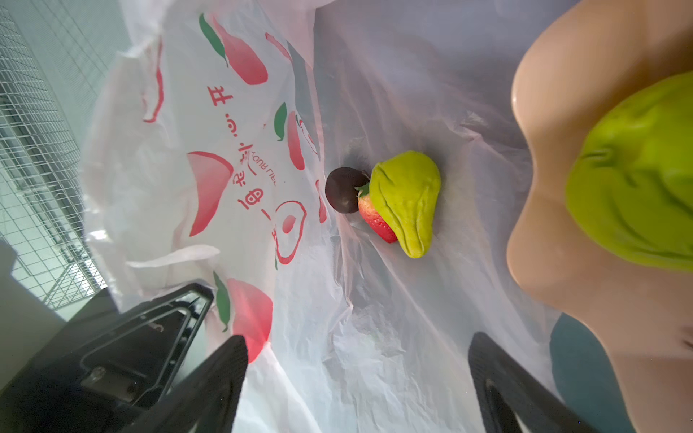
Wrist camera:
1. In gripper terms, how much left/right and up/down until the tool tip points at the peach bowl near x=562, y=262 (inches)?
Right by 4.5 in; up by 0.1 in
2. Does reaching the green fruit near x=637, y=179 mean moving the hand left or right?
Right
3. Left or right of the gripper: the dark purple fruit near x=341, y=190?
Left
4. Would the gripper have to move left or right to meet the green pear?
Right
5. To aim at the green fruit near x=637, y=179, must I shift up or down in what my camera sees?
Up
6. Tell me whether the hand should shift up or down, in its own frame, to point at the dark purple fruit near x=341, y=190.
Down
